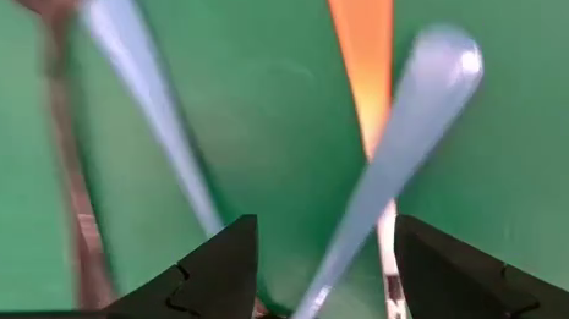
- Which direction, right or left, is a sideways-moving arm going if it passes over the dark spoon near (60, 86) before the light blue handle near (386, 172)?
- Right
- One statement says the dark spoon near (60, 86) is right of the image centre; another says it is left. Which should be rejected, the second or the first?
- The first
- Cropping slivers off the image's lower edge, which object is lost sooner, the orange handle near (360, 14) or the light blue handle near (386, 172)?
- The light blue handle
